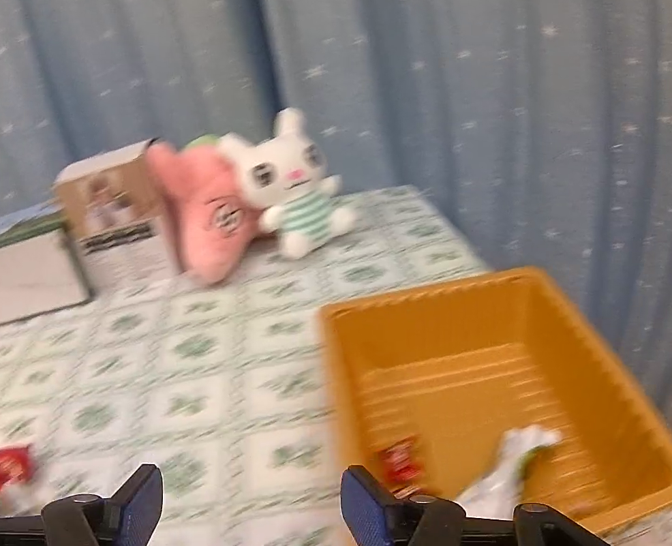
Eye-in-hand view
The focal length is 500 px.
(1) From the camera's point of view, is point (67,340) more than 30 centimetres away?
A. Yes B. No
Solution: A
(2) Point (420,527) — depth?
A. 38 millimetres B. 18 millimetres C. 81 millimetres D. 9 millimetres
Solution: C
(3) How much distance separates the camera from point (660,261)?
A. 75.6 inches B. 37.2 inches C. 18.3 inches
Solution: B
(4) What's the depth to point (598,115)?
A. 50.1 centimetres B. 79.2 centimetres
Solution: B
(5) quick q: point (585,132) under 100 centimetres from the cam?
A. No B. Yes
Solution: B
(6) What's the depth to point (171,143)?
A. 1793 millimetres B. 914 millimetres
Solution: B
